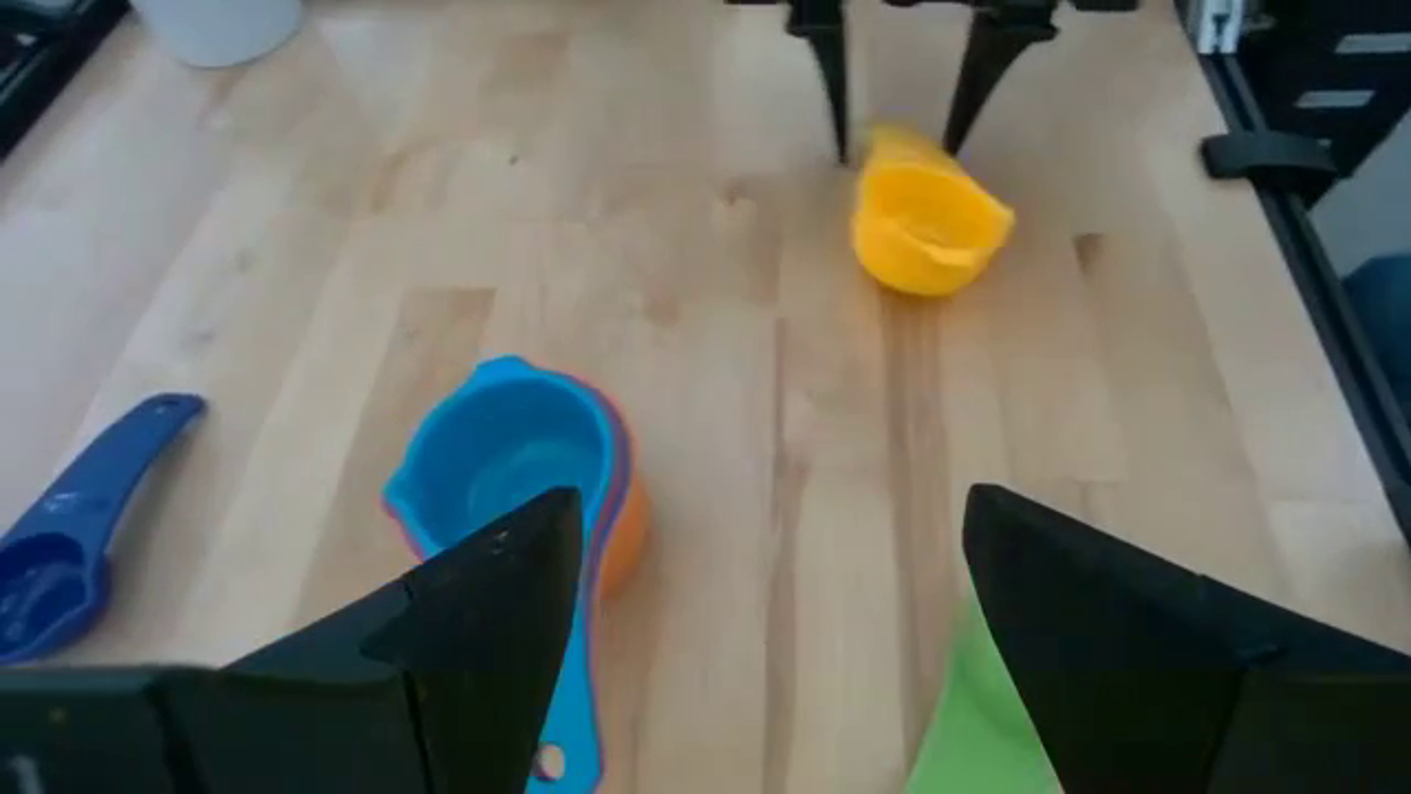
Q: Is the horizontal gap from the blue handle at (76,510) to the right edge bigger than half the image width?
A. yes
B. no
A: A. yes
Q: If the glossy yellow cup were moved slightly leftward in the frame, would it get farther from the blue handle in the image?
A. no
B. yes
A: A. no
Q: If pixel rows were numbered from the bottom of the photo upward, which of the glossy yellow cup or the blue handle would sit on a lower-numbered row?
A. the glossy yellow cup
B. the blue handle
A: B. the blue handle
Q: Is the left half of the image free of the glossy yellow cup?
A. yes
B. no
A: A. yes
